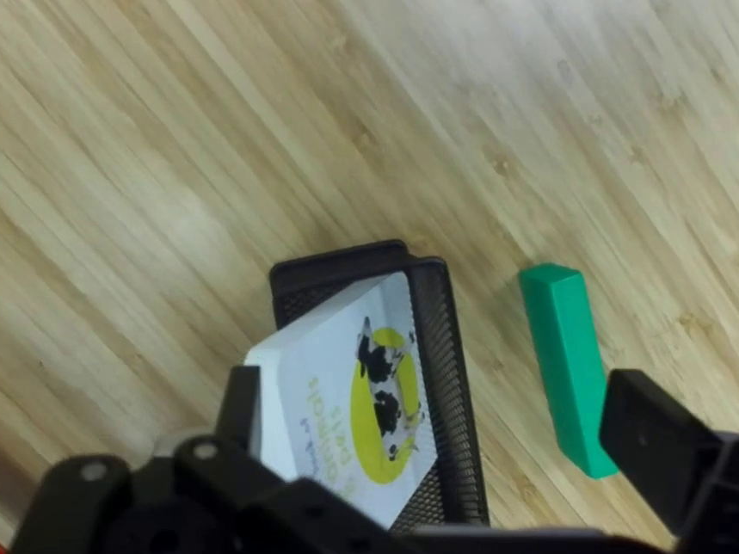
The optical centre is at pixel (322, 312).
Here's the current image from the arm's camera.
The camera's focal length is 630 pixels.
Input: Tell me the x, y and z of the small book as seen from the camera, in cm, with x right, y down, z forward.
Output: (0.8, 4.1, 21.0)
